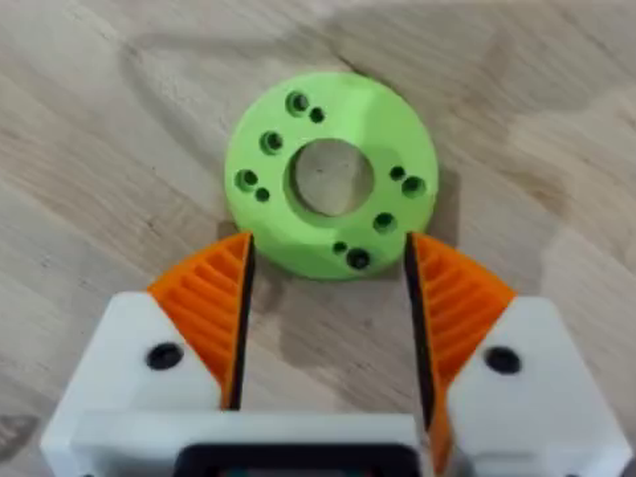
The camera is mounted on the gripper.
Question: How far off is the bright green round plastic disc at <327, 172> from whoever took this picture in cm?
Answer: 21.9

Question: What's the distance from my viewpoint to the surface at <339, 198> in cm?
Answer: 22.1

Question: What depth would a depth sensor at the camera report for the surface at <121, 39> in cm?
Answer: 21.1

Question: Tell me the distance from the camera to the surface at <335, 93>. Use cm.
Answer: 19.0

Question: I'd like the distance from the camera to the surface at <538, 206>. Use cm.
Answer: 21.6

Question: Tell me the distance from the viewpoint to the surface at <277, 145>. Use cm.
Answer: 21.1

